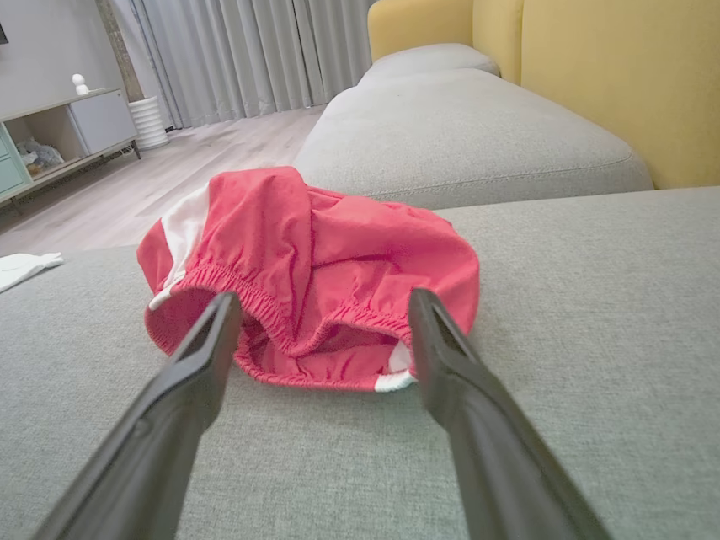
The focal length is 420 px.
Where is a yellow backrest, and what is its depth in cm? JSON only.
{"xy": [686, 44], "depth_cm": 49.7}
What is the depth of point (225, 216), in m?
0.259
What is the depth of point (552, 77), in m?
1.040
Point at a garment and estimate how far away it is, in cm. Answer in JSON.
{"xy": [323, 254], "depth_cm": 24.7}
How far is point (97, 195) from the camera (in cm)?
230.4
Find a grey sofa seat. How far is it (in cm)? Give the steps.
Location: (443, 138)
Opposite edges: (300, 152), (596, 125)
Size in pixels = √((596 - 300)² + (152 - 125)²) = 297 px
Actual size ≈ 50.5 cm
Depth = focal length · actual size / size in pixels = 420 · 50.5 / 297 = 71.4 cm
